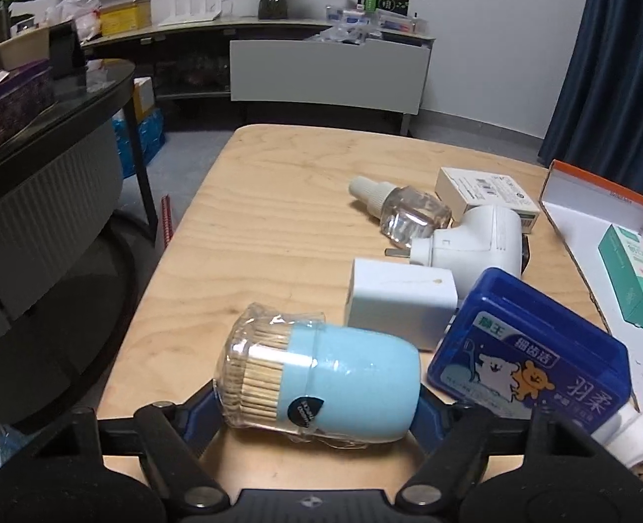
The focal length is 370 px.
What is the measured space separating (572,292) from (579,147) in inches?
55.34

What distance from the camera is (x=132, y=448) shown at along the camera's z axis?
3.23 inches

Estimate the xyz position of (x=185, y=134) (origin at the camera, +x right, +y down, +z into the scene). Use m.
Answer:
(-0.510, -0.495, 1.298)

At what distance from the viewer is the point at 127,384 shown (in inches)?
6.18

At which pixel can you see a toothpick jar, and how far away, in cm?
(321, 384), 11.3 cm

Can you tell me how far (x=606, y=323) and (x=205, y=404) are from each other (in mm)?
273

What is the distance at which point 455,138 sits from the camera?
150.3 cm

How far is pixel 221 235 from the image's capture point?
0.815ft

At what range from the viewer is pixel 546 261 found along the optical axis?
26.2cm

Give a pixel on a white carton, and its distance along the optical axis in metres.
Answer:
(484, 195), 0.276 metres

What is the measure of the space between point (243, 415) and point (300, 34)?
1.221 m

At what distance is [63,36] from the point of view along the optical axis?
1.423ft

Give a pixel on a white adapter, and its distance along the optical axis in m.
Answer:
(400, 299), 0.163 m

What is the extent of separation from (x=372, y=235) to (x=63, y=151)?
1.029 ft

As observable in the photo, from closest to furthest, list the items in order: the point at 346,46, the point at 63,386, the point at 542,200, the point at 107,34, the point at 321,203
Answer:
1. the point at 321,203
2. the point at 542,200
3. the point at 63,386
4. the point at 346,46
5. the point at 107,34

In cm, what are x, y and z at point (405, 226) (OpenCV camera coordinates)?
(5.5, -2.4, 24.1)

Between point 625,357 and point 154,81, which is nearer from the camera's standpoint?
point 625,357

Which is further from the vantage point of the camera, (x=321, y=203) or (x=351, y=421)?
(x=321, y=203)

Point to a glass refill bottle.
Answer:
(410, 208)

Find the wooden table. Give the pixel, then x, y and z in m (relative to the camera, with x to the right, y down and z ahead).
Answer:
(266, 240), at (-0.037, -0.014, 0.247)

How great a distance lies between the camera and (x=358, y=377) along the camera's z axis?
0.377ft

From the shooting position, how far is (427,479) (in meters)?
0.061
